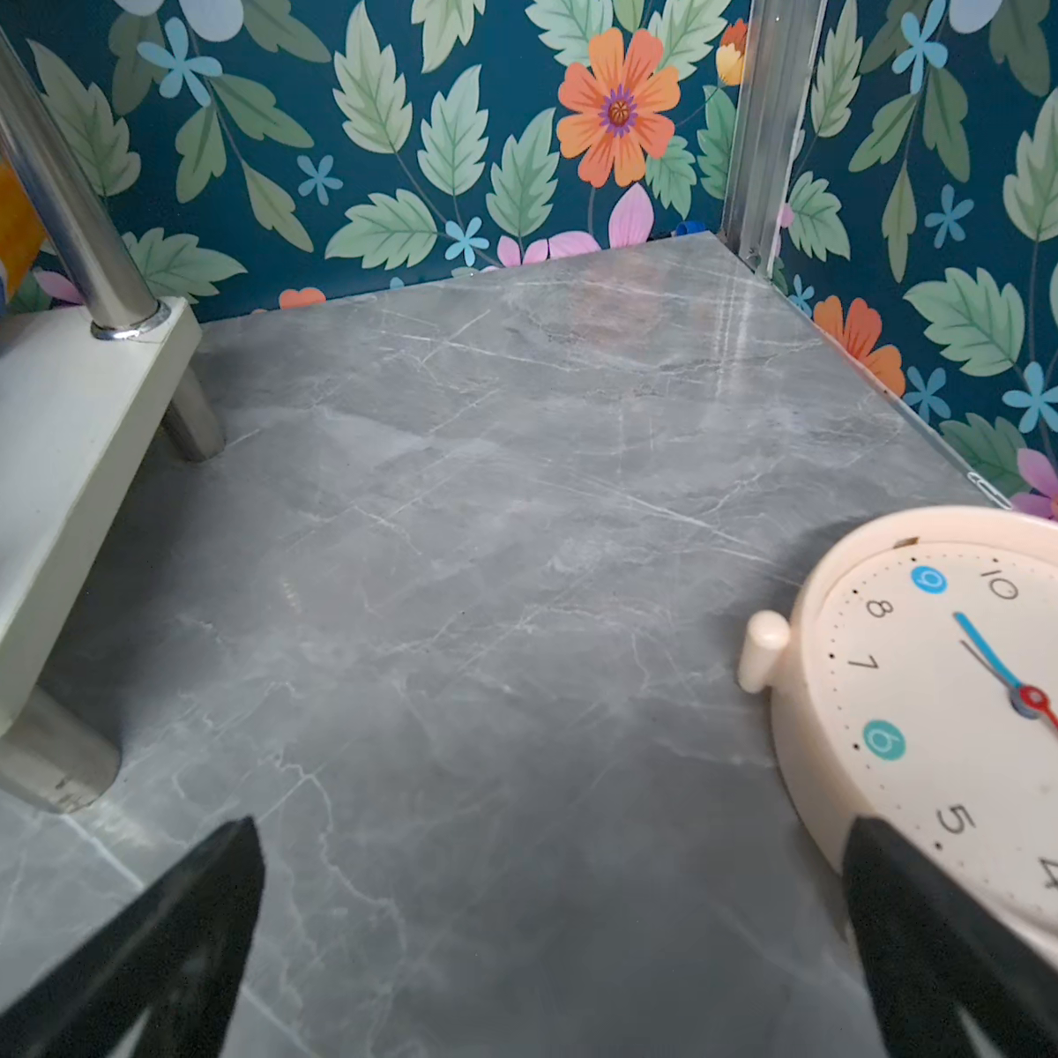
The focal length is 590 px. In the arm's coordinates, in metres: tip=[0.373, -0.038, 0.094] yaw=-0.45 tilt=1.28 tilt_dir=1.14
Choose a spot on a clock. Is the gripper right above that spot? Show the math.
Clock: pixel (1024, 699)
Where the gripper would land: (568, 970)
Gap right in the image ≈ 0.123 m
Gap up in the image ≈ 0.046 m
Image right, in the arm's axes = (cos(yaw), sin(yaw)) = (cos(-0.45), sin(-0.45)) = (0.900, -0.435)
Image up, in the arm's axes = (-sin(yaw), cos(yaw)) = (0.435, 0.900)
Move = gap right · image right + gap up · image up = 0.123 · (0.900, -0.435) + 0.046 · (0.435, 0.900) = (0.131, -0.012) m
New position = tip + move = (0.373, -0.038) + (0.131, -0.012) = (0.504, -0.050) m
Distance to move = √(0.131² + (-0.012)²) = 0.132 m
Lined up (within 0.02 m)? 0.132 ≥ 0.02, so no
